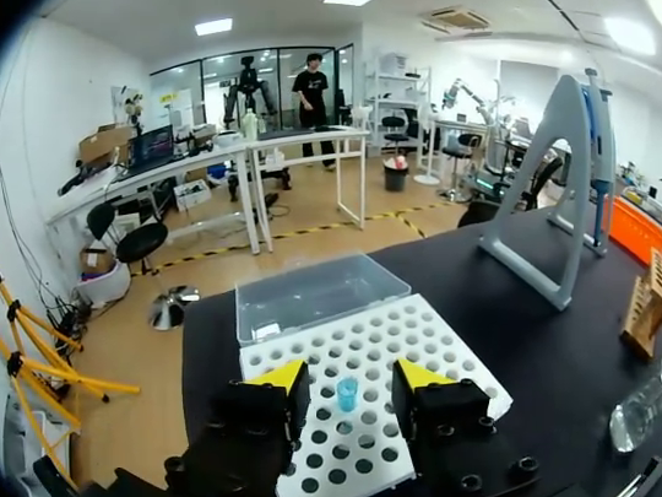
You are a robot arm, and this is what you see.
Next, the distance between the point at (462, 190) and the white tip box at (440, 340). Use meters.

3.067 m.

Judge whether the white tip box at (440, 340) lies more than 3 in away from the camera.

Yes.

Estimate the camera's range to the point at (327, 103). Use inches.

204.7 in.

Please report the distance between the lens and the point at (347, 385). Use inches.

4.3 in.

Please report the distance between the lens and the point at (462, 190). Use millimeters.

2734 mm.

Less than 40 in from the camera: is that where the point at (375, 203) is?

No.

